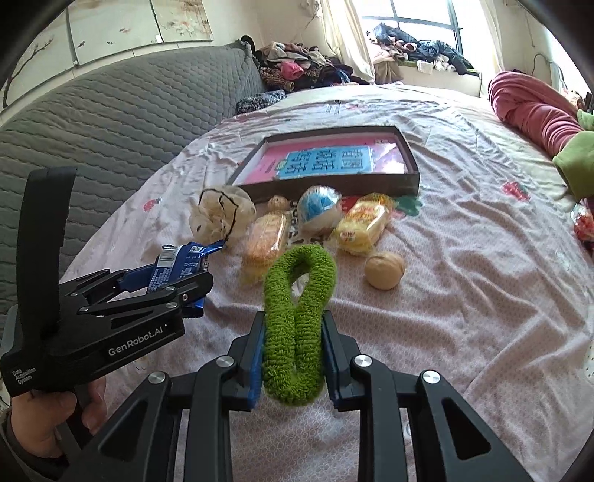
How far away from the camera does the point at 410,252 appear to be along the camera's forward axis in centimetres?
20.2

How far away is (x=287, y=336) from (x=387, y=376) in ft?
0.157

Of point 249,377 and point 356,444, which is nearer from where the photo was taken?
point 249,377

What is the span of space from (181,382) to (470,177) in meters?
0.422

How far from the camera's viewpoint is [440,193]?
26.3cm

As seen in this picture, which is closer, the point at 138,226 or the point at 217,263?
the point at 217,263

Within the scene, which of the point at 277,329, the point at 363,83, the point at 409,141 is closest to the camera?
the point at 277,329

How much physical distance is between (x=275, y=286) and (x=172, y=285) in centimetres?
8.2

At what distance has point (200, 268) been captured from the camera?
6.88 inches

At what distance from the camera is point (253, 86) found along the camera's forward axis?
49.27 inches

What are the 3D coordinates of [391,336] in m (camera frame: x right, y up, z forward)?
(0.071, -0.057, 0.151)

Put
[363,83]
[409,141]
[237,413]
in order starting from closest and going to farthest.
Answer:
[237,413], [409,141], [363,83]

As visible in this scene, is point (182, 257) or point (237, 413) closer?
point (237, 413)

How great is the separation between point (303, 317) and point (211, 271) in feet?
0.590

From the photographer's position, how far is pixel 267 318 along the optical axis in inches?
4.22

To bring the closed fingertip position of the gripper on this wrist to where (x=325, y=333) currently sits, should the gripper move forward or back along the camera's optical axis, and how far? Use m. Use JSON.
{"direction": "back", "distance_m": 0.031}

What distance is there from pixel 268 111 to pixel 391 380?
0.991 meters

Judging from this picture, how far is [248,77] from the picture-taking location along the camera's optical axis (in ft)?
3.932

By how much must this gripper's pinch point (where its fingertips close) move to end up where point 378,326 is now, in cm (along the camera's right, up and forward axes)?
(6.2, -1.4, 2.9)

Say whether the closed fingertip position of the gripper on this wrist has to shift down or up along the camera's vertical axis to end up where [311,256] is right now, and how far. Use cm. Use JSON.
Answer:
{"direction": "up", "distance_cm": 3.9}

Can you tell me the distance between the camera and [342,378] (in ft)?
0.226

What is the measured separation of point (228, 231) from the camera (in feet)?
0.850

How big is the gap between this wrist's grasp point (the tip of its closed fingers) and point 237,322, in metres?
0.086

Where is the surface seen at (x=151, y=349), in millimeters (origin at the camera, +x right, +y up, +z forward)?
(-77, -49, 98)

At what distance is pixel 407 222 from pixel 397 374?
0.210 m

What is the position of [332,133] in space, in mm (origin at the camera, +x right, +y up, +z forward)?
(84, 280, 448)

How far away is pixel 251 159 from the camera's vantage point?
43.3 cm
